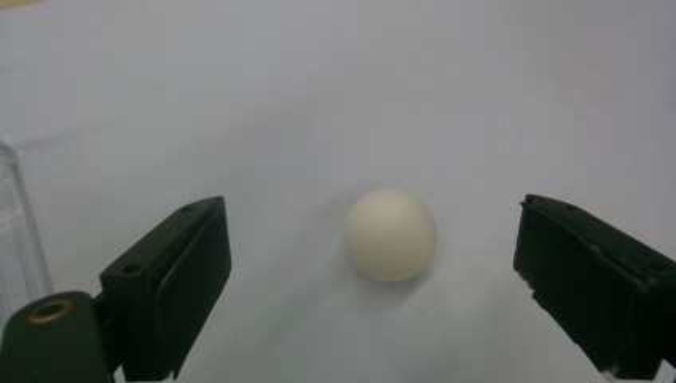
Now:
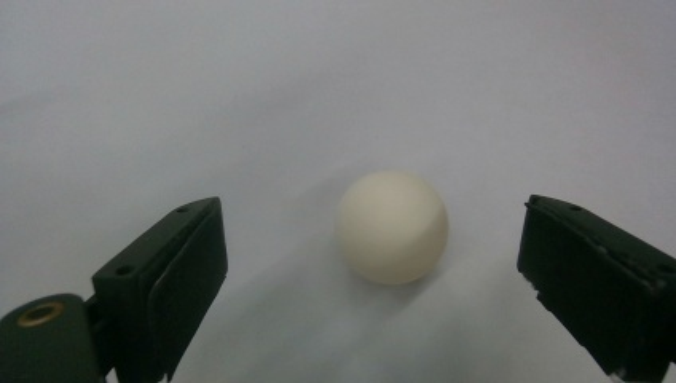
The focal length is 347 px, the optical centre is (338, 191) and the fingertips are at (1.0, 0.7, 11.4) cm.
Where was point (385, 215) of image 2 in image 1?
[385, 224]
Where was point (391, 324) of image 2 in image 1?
[390, 318]
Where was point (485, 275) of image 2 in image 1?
[473, 276]
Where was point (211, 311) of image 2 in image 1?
[217, 311]
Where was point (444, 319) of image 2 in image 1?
[437, 314]
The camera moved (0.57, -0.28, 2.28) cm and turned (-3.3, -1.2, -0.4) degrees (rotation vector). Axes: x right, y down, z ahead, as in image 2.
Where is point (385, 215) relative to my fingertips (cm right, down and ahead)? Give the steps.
Match in image 1: (385, 224)
Lens distortion: small
With the camera's turn undone = (385, 224) rotated by (3.3, 1.2, 0.4) degrees = (392, 204)
Parallax in y = 204 - 215 = -11 px
Pixels from centre = 204 - 191 = 13 px
Depth = (focal length * move down - pixels from centre * move ahead) / parallax = (347 * (-0.28) - 13 * 2.28) / (-11) = (-97.16 - 29.64) / (-11) = -126.8 / (-11) = 11.5 cm
Right of the camera = (x - centre x) * depth / focal length = (385 - 338) * 11.5 / 347 = 1.6 cm
Down from the camera = (y - centre y) * depth / focal length = (215 - 191) * 11.5 / 347 = 0.8 cm
Offset = (right, down, depth) - fingertips = (1.6, 0.8, 11.5) - (1.0, 0.7, 11.4) = (0.6, 0.1, 0.1) cm
Would closing now pinch that exact spot? yes
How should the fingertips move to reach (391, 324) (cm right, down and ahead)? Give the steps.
Match in image 1: (390, 318)
Lens distortion: small
With the camera's turn undone = (390, 318) rotated by (3.3, 1.2, 0.4) degrees = (396, 297)
Parallax in y = 297 - 324 = -27 px
Pixels from centre = 297 - 191 = 106 px
Depth = (focal length * move down - pixels from centre * move ahead) / parallax = (347 * (-0.28) - 106 * 2.28) / (-27) = (-97.16 - 241.68) / (-27) = -338.84 / (-27) = 12.5 cm
Right of the camera = (x - centre x) * depth / focal length = (391 - 338) * 12.5 / 347 = 1.9 cm
Down from the camera = (y - centre y) * depth / focal length = (324 - 191) * 12.5 / 347 = 4.8 cm
Offset = (right, down, depth) - fingertips = (1.9, 4.8, 12.5) - (1.0, 0.7, 11.4) = (0.9, 4.1, 1.1) cm
Would closing now pinch that exact spot? no
